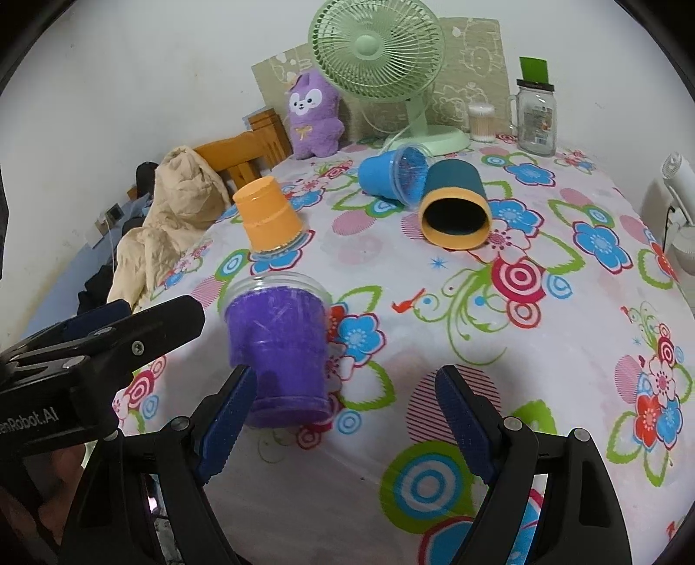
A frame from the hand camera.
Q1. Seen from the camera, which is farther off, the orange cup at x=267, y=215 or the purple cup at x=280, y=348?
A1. The orange cup.

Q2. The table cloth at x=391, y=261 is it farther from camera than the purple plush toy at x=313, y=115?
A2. No.

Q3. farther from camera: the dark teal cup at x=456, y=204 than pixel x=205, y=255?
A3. No.

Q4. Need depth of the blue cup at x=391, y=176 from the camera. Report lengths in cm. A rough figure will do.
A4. 26 cm.

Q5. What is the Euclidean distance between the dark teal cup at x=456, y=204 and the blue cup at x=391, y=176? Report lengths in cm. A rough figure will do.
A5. 8 cm.

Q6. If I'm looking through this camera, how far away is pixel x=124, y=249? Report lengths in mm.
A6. 465 mm.

